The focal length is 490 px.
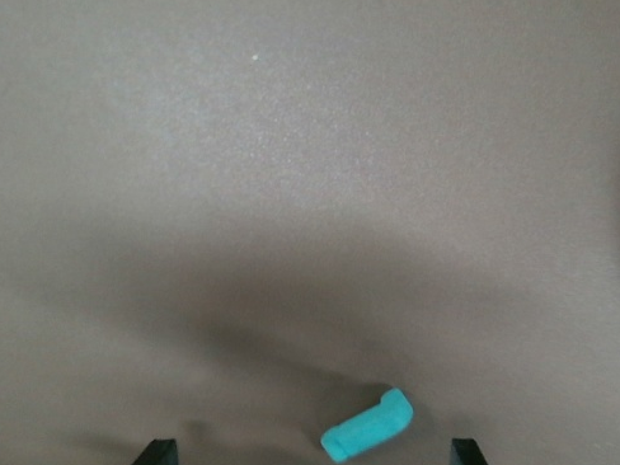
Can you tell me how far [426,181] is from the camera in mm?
169

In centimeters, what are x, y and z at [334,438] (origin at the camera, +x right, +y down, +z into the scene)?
(0.8, 7.1, 16.4)

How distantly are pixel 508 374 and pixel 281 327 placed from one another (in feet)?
0.282

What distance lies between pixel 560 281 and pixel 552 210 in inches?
1.04

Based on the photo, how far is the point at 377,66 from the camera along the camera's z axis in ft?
0.546

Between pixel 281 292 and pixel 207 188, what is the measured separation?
4.3cm

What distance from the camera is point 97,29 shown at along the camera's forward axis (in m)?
0.163

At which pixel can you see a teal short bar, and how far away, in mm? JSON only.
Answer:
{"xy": [367, 427], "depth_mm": 161}

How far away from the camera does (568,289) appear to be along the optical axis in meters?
0.173

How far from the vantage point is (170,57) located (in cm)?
16.4

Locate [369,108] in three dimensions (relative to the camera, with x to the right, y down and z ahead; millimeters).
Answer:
(20, -41, 167)

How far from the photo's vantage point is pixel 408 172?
0.554 ft

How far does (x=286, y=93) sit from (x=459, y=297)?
9.2cm

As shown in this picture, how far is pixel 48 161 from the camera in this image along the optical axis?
0.164m

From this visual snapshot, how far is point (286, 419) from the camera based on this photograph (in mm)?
172
